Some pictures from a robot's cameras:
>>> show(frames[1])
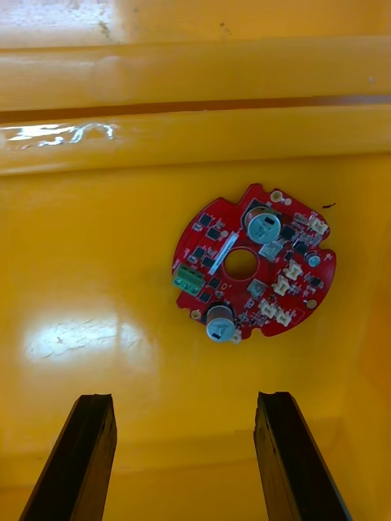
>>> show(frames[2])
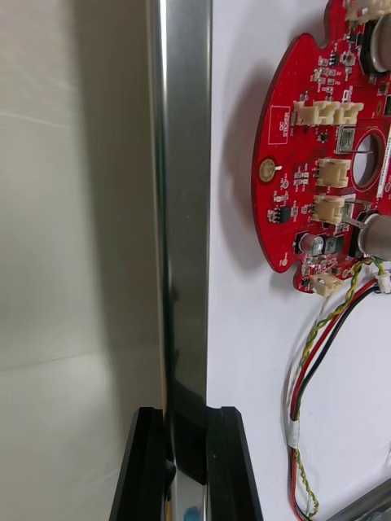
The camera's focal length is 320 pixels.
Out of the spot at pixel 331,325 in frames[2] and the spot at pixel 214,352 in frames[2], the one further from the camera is the spot at pixel 331,325 in frames[2].
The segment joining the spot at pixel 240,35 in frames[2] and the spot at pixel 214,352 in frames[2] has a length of 4 inches.
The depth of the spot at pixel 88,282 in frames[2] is 4 inches.
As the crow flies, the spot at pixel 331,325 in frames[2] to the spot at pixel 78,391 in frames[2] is 5 inches.
